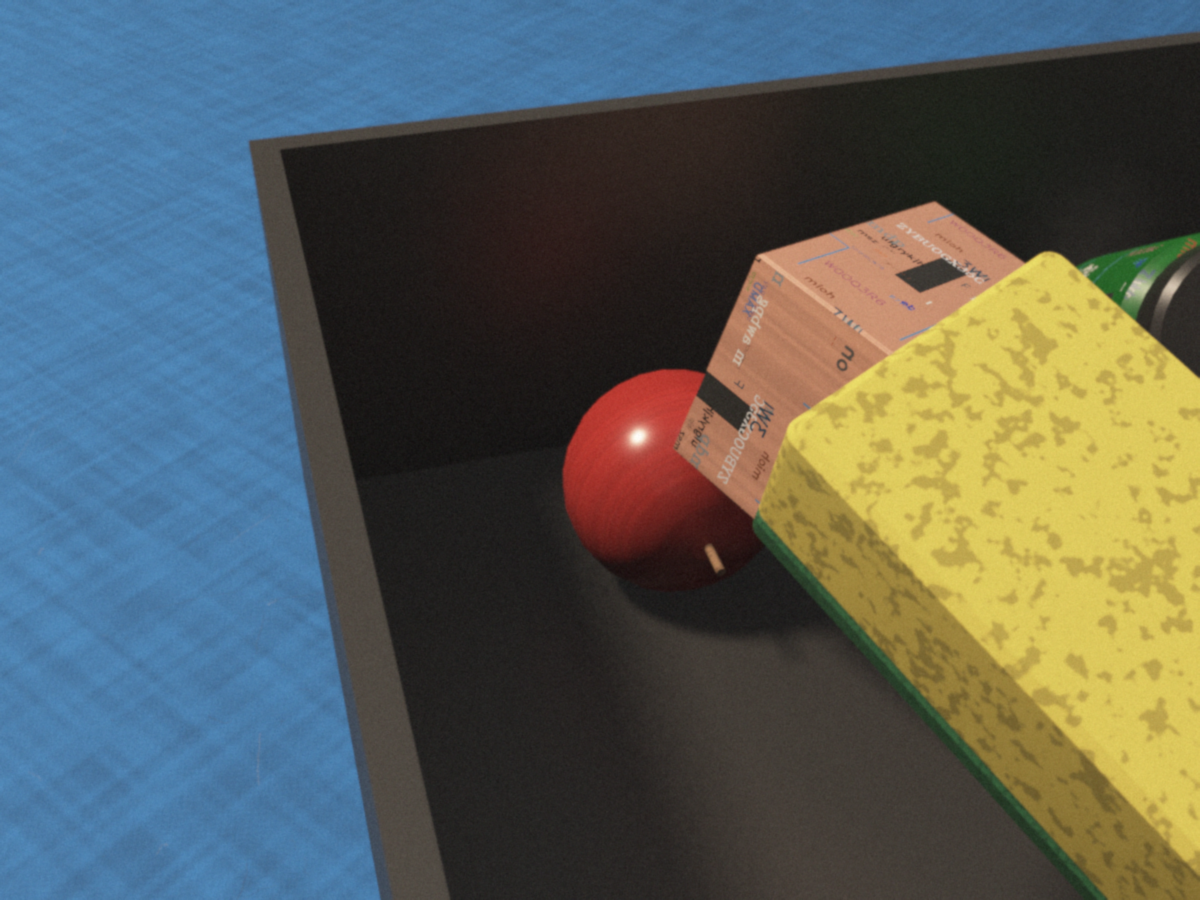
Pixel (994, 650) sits 8.8 in from the camera.
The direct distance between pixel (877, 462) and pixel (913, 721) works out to 6.1 in.
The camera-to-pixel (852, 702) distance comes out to 14.8 in.
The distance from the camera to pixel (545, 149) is 15.6 in.
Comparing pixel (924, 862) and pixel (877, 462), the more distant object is pixel (924, 862).
